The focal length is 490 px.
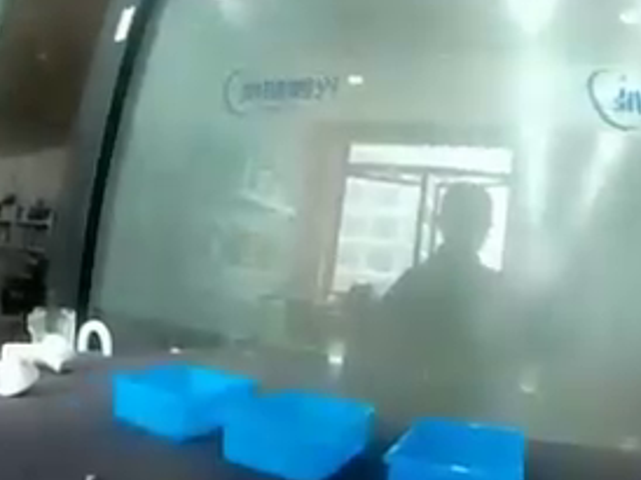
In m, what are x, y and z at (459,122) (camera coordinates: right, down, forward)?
(0.213, -0.185, 0.735)

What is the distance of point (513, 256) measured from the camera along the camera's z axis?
2.229 ft

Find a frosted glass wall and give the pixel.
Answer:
(525, 174)

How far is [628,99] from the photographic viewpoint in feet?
2.070

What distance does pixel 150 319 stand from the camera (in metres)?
0.937

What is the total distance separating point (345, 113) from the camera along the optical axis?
0.815 m

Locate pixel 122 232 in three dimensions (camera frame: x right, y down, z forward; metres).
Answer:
(-0.419, -0.020, 0.992)

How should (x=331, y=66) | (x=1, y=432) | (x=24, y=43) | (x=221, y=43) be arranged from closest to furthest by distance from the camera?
(x=1, y=432), (x=331, y=66), (x=221, y=43), (x=24, y=43)

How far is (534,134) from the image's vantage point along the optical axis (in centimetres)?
68.6

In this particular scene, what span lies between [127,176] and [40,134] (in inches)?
22.46

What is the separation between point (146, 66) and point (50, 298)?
558 mm

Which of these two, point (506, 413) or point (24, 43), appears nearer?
point (506, 413)

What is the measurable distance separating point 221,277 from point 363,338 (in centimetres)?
28.6

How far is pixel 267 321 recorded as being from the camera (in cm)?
82.9

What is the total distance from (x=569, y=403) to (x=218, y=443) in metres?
0.486

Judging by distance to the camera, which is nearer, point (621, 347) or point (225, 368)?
point (621, 347)

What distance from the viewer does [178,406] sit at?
49.6 cm

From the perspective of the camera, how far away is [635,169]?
61.8 centimetres
